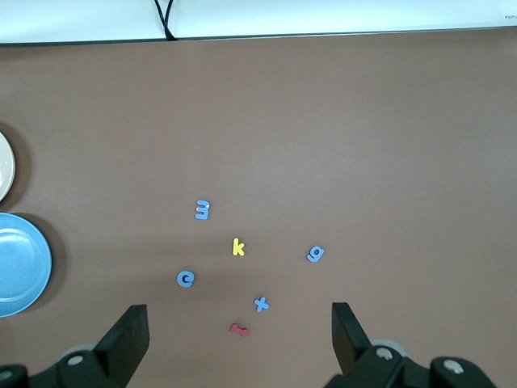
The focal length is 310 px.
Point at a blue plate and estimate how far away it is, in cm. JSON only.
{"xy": [26, 259], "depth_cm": 60.9}
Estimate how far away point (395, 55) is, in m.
0.64
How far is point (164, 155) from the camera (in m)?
0.63
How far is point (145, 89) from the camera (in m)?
0.63
